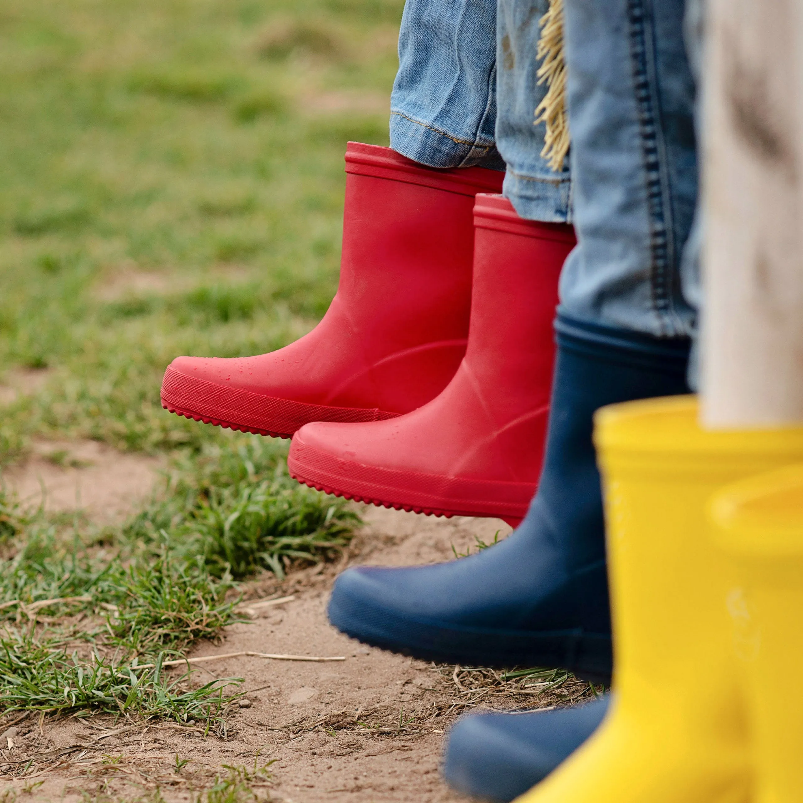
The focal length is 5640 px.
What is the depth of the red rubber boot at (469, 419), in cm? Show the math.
Edge pixels: (480, 194), (415, 513)
Physical size ≈ 19.8 cm
Size in the image = sqrt((480 - 415)^2 + (513 - 194)^2) = 326 px
Distance = focal length * physical size / size in the image = 5640 * 19.8 / 326 = 342.6 cm
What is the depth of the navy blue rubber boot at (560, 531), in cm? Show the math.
Edge pixels: (558, 317), (466, 663)
Physical size ≈ 21.1 cm
Size in the image = sqrt((558 - 466)^2 + (663 - 317)^2) = 358 px
Distance = focal length * physical size / size in the image = 5640 * 21.1 / 358 = 332.4 cm
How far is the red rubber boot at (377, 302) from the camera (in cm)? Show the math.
Edge pixels: (352, 141), (285, 438)
Physical size ≈ 19.2 cm
Size in the image = sqrt((352 - 285)^2 + (438 - 141)^2) = 304 px
Distance = focal length * physical size / size in the image = 5640 * 19.2 / 304 = 356.2 cm
